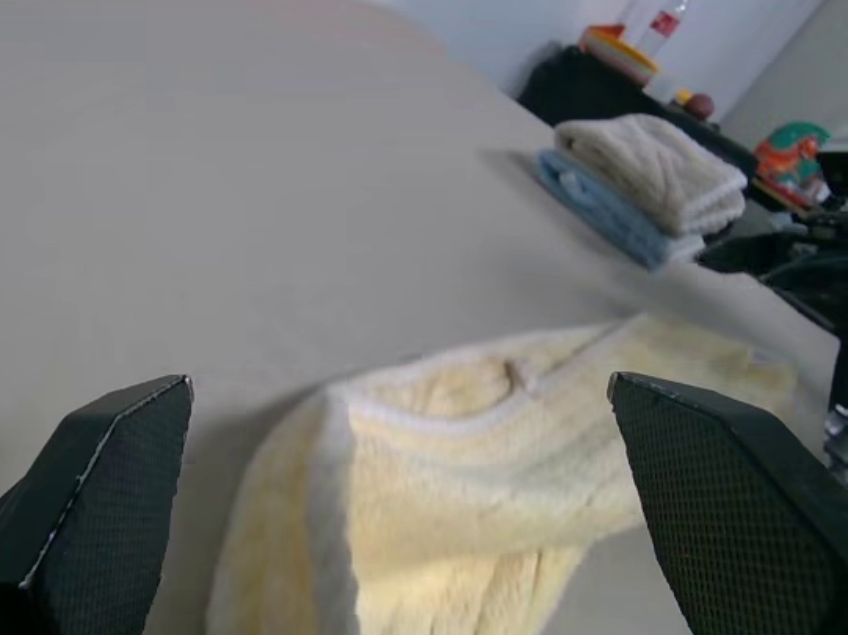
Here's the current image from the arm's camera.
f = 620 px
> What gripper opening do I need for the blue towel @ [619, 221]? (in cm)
The true width of the blue towel @ [619, 221] is 3.6 centimetres.
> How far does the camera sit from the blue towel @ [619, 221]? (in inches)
The camera sees the blue towel @ [619, 221] at a depth of 22.6 inches.
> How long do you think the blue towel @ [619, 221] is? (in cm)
The maximum extent of the blue towel @ [619, 221] is roughly 15.4 centimetres.
